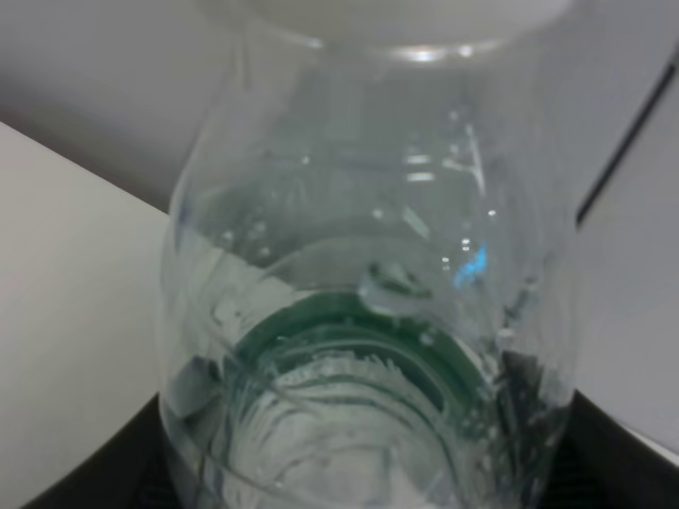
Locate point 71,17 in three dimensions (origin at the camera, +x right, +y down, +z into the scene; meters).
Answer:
(-0.137, -0.125, 0.334)

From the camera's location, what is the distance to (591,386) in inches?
12.86

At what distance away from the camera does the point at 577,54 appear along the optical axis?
0.248 metres

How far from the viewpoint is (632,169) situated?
265 mm

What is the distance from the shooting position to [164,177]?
364mm

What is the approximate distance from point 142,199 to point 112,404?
156 mm

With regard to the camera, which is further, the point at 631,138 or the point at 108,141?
the point at 108,141

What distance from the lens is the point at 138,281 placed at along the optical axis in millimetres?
299

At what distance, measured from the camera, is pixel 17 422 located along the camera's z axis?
23.7 centimetres

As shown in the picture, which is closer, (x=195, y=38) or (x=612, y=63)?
(x=612, y=63)

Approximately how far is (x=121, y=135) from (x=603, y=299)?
26.8 centimetres

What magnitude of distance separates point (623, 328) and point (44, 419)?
0.254m

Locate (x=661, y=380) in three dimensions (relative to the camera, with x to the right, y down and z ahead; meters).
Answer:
(0.155, 0.058, 0.308)

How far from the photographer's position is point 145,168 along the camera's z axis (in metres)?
0.366

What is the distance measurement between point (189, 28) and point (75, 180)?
0.101 metres

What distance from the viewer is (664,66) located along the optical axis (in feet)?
0.786
